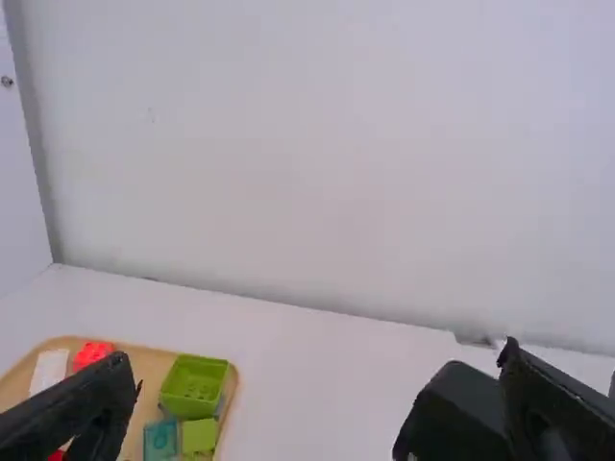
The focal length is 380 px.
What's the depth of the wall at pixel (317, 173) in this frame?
That's 0.585 m.
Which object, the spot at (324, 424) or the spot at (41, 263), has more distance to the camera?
The spot at (41, 263) is deeper.
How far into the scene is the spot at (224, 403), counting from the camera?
0.442 m or so.
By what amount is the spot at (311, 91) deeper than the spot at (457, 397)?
Depth difference is 0.343 m.
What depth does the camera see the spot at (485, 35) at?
It's 0.485 m away.
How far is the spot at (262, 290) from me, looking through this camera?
Approximately 0.681 m.
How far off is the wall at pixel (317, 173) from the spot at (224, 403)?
I'd say 0.347 m.
